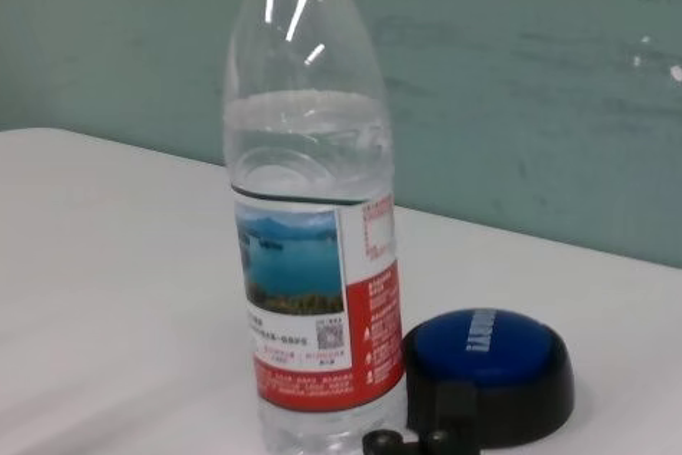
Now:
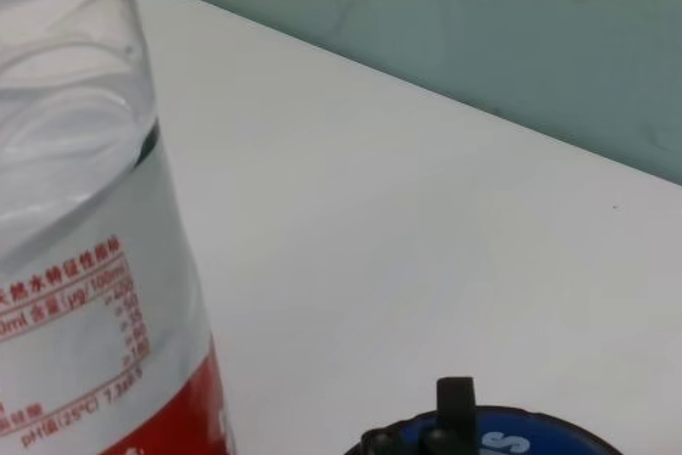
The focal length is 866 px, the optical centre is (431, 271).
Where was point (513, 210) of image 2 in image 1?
[425, 256]
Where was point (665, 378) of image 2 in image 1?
[534, 316]
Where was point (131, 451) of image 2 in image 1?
[389, 272]
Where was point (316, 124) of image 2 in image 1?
hidden
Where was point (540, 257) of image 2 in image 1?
[450, 275]
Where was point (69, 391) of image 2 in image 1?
[382, 242]
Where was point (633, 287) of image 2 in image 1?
[506, 284]
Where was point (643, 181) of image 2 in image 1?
[496, 237]
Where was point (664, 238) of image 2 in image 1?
[515, 262]
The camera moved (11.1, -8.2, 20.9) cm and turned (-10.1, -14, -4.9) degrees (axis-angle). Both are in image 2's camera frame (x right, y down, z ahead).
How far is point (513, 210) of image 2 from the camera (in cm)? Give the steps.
Same point in image 1: (425, 256)
Lens distortion: small
Corrected for the turn = (425, 256) rotated by (10.1, 14, 4.9) degrees = (651, 107)
Parallax in x = 651 - 513 = 138 px
Pixels from centre = 651 - 431 = 220 px
Depth = (focal length × move right - pixels from centre × move ahead) / parallax = (866 × 11.1 - 220 × 20.9) / 138 = (9612.6 - 4598) / 138 = 5014.6 / 138 = 36.3 cm
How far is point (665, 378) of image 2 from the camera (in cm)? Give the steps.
Same point in image 1: (534, 316)
Lens distortion: small
Corrected for the turn = (534, 316) rotated by (10.1, 14, 4.9) degrees = (763, 179)
Parallax in y = 179 - 378 = -199 px
Pixels from centre = 179 - 271 = -92 px
Depth = (focal length × move down - pixels from centre × move ahead) / parallax = (866 × (-8.2) - (-92) × 20.9) / (-199) = (-7101.2 - (-1922.8)) / (-199) = -5178.4 / (-199) = 26.0 cm
